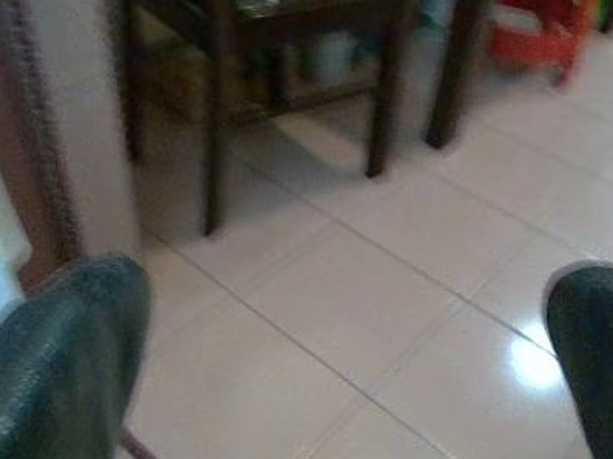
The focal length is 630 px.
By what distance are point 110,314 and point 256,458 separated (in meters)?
0.84

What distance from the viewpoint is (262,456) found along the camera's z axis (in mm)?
859

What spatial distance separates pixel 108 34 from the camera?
2.458 feet

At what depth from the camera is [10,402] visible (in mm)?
60

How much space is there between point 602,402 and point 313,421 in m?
0.86

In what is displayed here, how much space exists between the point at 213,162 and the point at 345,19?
0.32 meters

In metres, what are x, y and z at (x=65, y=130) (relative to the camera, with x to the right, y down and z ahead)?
(-0.297, -0.122, 0.766)

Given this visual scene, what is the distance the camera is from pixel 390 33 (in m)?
1.11

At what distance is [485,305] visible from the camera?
1077 mm

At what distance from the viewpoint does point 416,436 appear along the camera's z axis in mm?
889

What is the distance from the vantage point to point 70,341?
0.07 metres

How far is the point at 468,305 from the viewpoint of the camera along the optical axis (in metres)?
1.07

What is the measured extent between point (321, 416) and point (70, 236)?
0.45 meters

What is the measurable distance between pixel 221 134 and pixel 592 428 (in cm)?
97.5

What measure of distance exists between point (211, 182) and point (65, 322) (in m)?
1.04

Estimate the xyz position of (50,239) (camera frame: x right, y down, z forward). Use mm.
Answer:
(-358, 14, 859)

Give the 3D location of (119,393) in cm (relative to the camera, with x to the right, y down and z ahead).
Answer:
(-2.6, 2.2, 8.3)

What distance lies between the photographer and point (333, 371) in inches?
37.91
